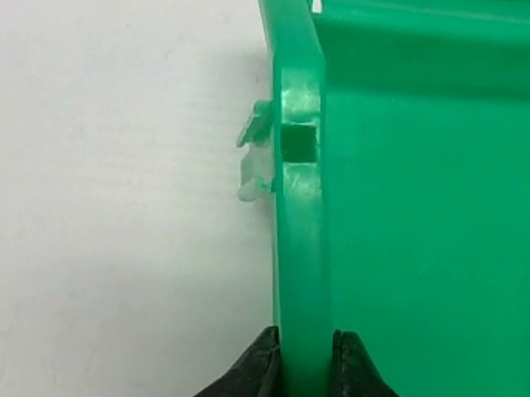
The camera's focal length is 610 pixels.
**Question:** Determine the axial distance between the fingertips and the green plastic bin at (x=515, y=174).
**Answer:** about 85 millimeters

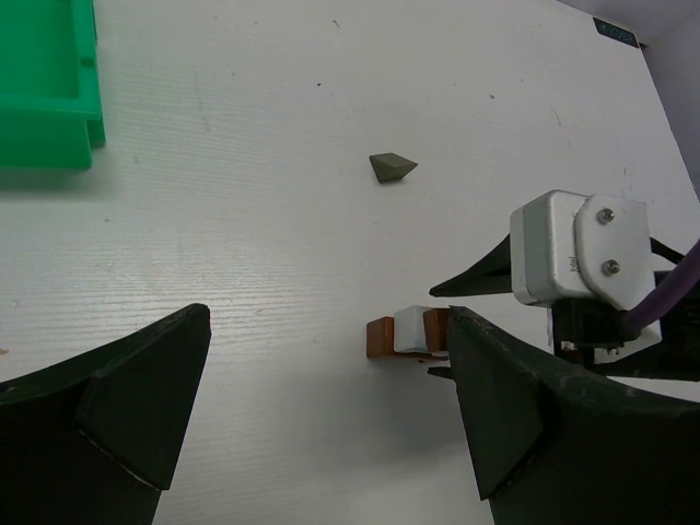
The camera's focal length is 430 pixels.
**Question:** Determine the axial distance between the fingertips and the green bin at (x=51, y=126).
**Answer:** about 138 millimeters

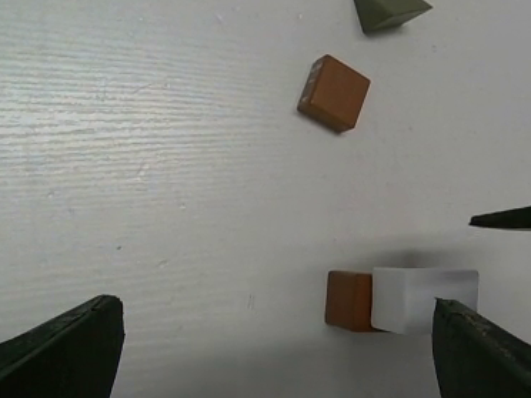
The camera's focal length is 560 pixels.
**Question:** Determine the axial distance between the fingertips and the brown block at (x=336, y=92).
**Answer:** about 167 millimeters

